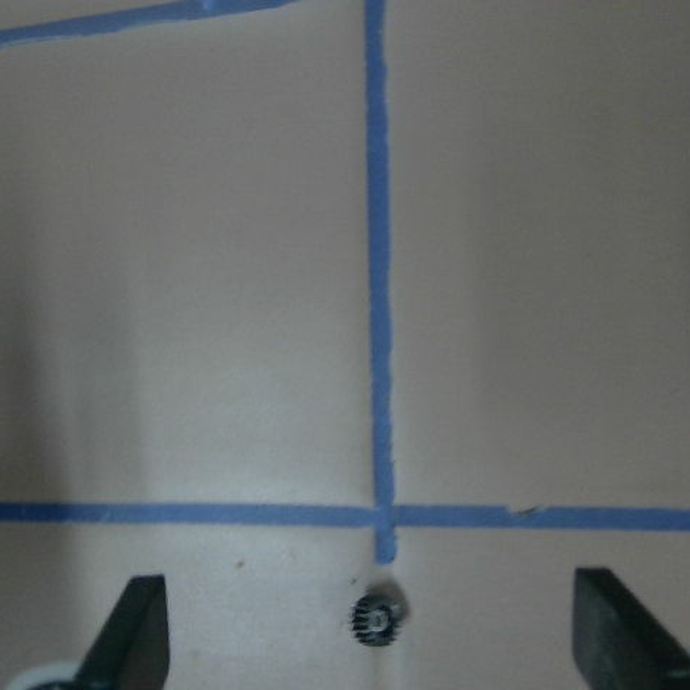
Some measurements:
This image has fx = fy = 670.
[INFO] width of the small black bearing gear @ [375, 614]: 0.8 inches
[INFO] depth to the small black bearing gear @ [375, 614]: 12.1 inches
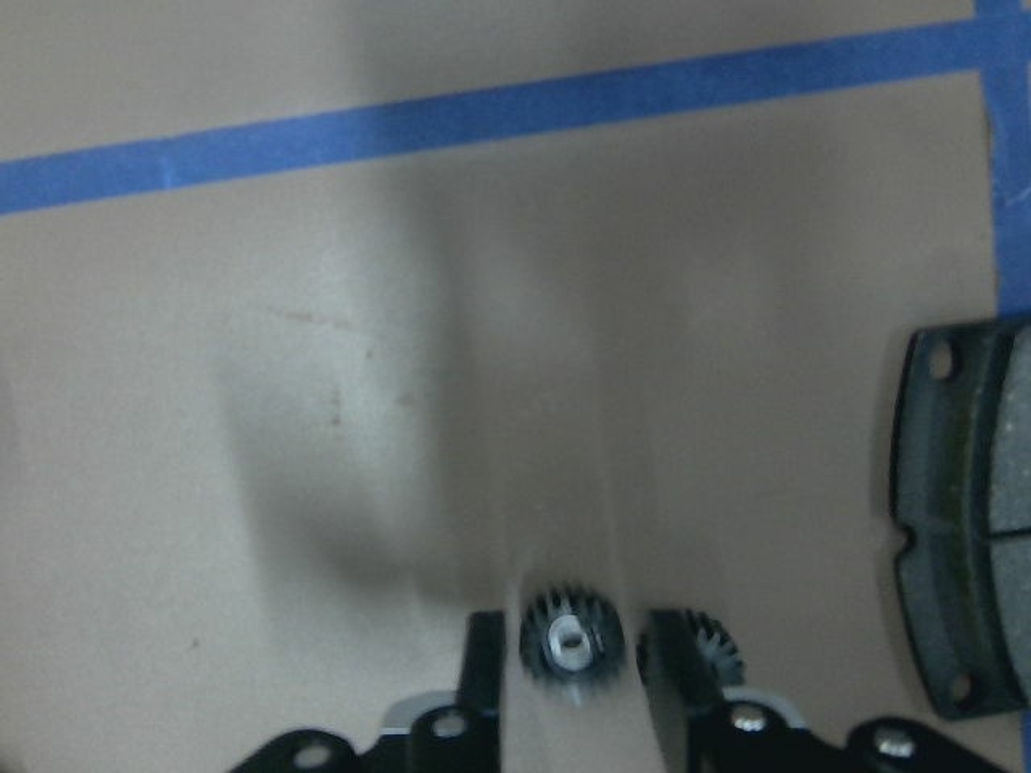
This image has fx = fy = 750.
[INFO] depth to the small black bearing gear @ [571, 635]: 6.4 inches
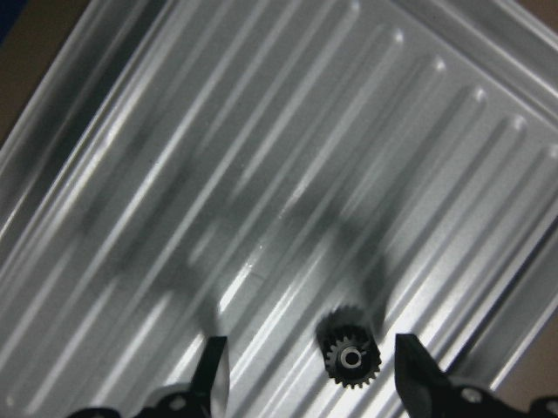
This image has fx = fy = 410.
[INFO] depth to the small black bearing gear @ [351, 353]: 6.1 inches
